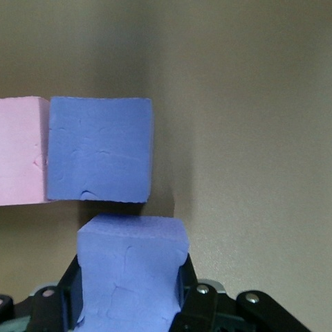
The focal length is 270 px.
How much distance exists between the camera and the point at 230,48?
0.216 meters

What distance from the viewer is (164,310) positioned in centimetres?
13.4

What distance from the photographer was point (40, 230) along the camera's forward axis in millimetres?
206

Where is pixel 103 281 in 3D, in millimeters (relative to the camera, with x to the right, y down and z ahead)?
(-32, 58, 132)

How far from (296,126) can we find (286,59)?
0.179 ft

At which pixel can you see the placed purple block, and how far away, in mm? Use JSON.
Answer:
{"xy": [100, 149], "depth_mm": 152}

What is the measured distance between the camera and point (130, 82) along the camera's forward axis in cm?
21.2

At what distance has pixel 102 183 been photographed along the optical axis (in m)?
0.151

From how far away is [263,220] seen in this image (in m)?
0.211

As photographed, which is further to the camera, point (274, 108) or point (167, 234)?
point (274, 108)

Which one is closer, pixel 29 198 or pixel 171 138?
pixel 29 198

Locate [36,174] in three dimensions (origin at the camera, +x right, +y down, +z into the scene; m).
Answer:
(-0.075, 0.005, 0.151)

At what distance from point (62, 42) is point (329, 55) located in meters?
0.213

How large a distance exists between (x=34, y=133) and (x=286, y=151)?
181 millimetres

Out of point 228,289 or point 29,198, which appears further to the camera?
point 228,289

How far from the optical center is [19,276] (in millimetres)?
204

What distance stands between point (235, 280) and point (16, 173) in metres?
0.174

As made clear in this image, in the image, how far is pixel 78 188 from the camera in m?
0.151
